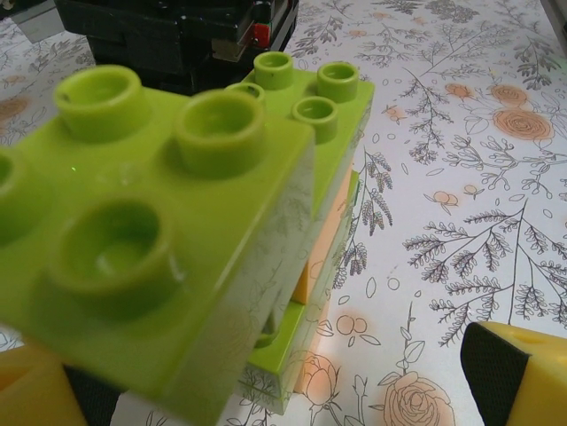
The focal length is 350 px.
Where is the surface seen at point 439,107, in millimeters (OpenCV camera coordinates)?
(118, -81, 263)

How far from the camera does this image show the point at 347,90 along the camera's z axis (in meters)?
0.077

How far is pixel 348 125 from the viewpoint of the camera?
7.5cm

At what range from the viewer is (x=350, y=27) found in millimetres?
364

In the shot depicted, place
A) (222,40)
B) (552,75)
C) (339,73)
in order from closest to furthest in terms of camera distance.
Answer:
(339,73), (222,40), (552,75)

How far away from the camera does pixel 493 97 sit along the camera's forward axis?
272 millimetres

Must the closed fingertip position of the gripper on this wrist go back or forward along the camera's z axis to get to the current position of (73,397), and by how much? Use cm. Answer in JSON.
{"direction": "back", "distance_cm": 2.1}

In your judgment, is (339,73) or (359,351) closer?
(339,73)

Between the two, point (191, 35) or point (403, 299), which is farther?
point (403, 299)

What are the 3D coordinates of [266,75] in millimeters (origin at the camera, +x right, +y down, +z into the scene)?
(-5, -32, 81)

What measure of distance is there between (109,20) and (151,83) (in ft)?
0.091

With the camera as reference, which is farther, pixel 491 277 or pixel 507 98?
pixel 507 98

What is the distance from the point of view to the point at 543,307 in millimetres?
156

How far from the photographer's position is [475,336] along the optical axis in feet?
0.287

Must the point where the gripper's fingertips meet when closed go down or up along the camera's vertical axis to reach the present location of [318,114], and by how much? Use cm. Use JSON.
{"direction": "up", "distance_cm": 5.6}

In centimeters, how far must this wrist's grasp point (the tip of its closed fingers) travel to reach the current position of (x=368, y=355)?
6.5

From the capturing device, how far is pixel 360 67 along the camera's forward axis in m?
0.307

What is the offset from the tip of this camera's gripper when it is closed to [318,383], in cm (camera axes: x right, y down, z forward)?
(1.1, 3.3, 4.3)

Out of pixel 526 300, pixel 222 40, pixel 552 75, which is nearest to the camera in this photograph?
pixel 222 40

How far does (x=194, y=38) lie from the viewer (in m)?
0.112

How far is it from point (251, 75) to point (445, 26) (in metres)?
0.369

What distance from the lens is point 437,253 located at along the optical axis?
6.95 inches

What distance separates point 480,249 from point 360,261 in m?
0.064

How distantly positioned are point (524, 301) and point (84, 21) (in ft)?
0.684

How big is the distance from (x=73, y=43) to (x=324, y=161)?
0.398m

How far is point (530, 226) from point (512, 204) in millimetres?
16

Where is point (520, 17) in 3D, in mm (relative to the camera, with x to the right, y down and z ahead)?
(258, -216, 377)
